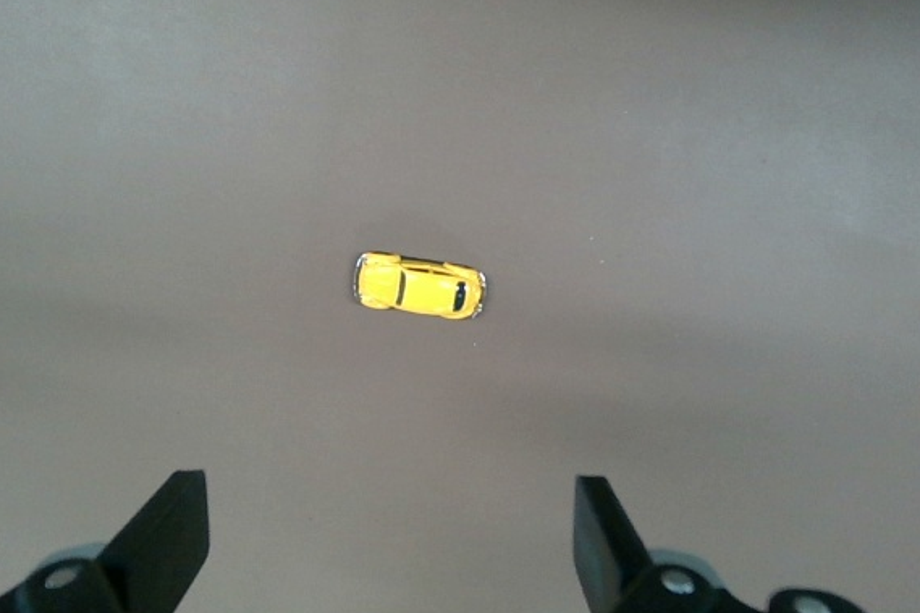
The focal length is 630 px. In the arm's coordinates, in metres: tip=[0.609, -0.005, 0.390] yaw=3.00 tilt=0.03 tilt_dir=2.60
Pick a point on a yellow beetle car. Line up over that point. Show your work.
Yellow beetle car: at (392, 282)
Going straight down, the gripper lands at: (410, 279)
Offset right in the picture ≈ -0.015 m
Offset up in the picture ≈ -0.003 m
Picture right, in the arm's axes = (cos(yaw), sin(yaw)) = (cos(3.00), sin(3.00)) = (-0.990, 0.141)
Picture up, in the arm's axes = (-sin(yaw), cos(yaw)) = (-0.141, -0.990)
Move = offset right × picture right + offset up × picture up = -0.015 × (-0.990, 0.141) + (-0.003) × (-0.141, -0.990) = (0.015, 0.001) m
Goal = tip + move = (0.609, -0.005) + (0.015, 0.001) = (0.624, -0.004) m
Distance to move = √(0.015² + 0.001²) = 0.015 m
Lined up before moving (within 0.02 m)? 0.015 < 0.02, so yes
